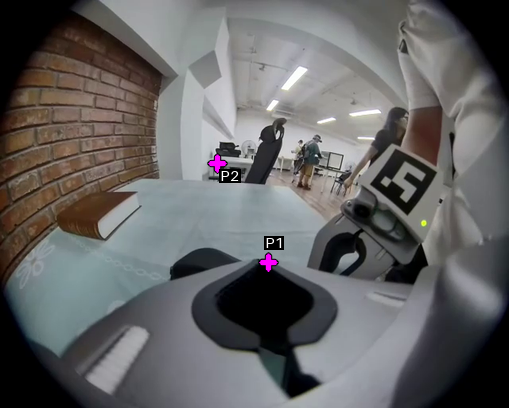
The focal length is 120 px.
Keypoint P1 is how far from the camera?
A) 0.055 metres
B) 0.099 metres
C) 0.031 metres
B
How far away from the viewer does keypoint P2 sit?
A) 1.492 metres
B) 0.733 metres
A
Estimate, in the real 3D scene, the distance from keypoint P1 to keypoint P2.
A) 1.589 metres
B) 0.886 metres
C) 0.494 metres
A
